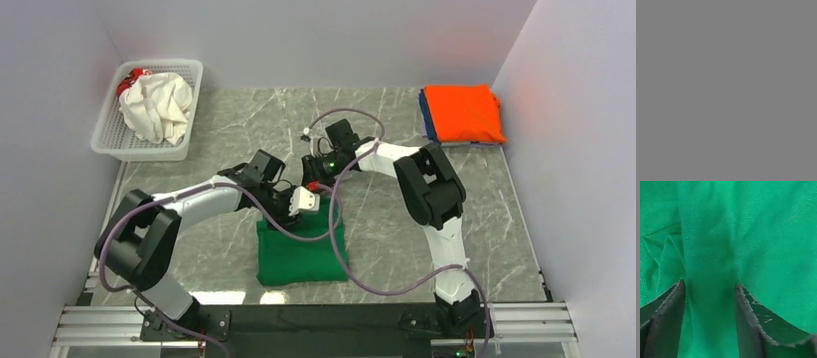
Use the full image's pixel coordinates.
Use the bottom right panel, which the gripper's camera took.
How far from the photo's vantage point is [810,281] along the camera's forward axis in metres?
0.147

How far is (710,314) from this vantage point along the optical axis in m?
0.161

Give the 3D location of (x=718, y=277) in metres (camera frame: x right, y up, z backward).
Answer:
(-0.006, -0.005, -0.156)

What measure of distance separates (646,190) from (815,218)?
11.3cm

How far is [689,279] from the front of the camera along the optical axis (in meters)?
0.157

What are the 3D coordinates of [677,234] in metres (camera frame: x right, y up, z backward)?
(-0.035, 0.024, -0.160)

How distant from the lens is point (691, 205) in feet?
0.492

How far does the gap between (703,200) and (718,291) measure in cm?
6.0

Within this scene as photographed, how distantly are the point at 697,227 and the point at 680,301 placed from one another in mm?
51

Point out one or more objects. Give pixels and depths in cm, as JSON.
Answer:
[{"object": "green t-shirt", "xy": [798, 205], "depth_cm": 14.1}]

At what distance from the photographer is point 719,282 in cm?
15.6

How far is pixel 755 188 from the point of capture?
147 millimetres

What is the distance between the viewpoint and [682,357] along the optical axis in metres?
0.172

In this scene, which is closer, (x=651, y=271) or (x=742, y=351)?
(x=742, y=351)

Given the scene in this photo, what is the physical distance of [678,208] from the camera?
0.498 ft

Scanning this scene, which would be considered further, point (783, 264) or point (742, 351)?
point (783, 264)

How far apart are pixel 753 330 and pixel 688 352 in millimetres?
108

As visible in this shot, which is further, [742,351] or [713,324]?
[713,324]
